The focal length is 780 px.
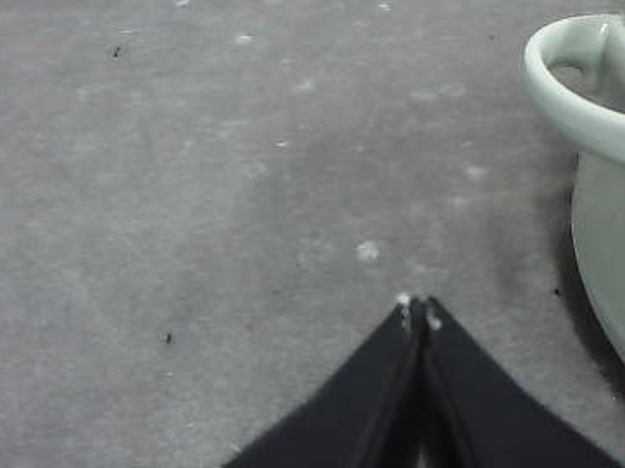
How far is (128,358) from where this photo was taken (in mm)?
297

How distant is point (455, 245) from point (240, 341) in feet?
0.320

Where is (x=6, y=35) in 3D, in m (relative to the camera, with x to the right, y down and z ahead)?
(-0.199, -0.132, 0.538)

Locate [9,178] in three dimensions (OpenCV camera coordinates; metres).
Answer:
(-0.143, -0.028, 0.399)

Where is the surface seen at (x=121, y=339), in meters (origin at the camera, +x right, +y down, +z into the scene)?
(-0.069, 0.038, 0.305)

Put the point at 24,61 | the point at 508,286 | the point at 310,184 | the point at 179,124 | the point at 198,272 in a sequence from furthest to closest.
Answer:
1. the point at 24,61
2. the point at 179,124
3. the point at 310,184
4. the point at 198,272
5. the point at 508,286

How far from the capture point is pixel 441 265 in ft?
1.047

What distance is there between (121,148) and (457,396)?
342 millimetres

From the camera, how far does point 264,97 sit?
44.5cm

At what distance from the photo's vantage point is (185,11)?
0.553 meters

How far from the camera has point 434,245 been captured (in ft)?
1.081

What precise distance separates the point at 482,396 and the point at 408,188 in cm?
27.3

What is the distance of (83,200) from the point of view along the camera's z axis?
0.379m

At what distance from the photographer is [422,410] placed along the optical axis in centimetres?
11.5

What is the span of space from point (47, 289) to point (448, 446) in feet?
0.871

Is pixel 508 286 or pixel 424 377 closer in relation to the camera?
pixel 424 377

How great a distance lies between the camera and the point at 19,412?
28.3cm

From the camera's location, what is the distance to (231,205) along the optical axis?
1.198ft

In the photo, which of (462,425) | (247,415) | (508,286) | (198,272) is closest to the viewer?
(462,425)

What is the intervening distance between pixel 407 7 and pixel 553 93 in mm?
376

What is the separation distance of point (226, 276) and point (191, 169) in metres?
0.084

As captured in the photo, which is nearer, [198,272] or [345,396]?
[345,396]

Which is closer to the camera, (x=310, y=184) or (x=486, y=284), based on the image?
(x=486, y=284)
